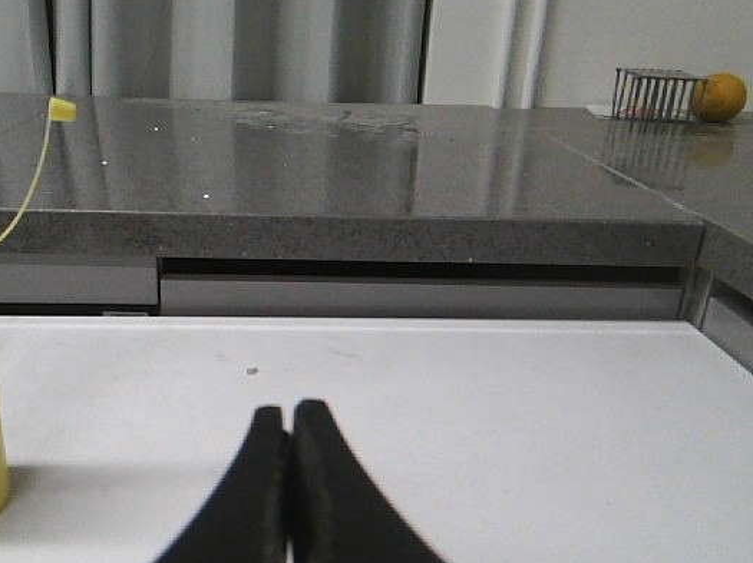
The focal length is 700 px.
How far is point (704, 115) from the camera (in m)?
1.035
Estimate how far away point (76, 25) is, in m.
1.100
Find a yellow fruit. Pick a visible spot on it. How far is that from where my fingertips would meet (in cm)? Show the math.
Where the fingertips would meet: pixel (307, 457), depth ≈ 11.7 cm
Yellow fruit: pixel (719, 98), depth ≈ 101.6 cm
Forward = object depth − fingertip depth = 101.6 − 11.7 = 89.9 cm
Right of the fingertips ≈ 60.9 cm
Down from the fingertips ≈ -26.9 cm
Straight-line distance = √(forward² + right² + down²) = √(89.9² + 60.9² + (-26.9)²) = 111.9 cm
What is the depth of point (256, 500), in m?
0.083
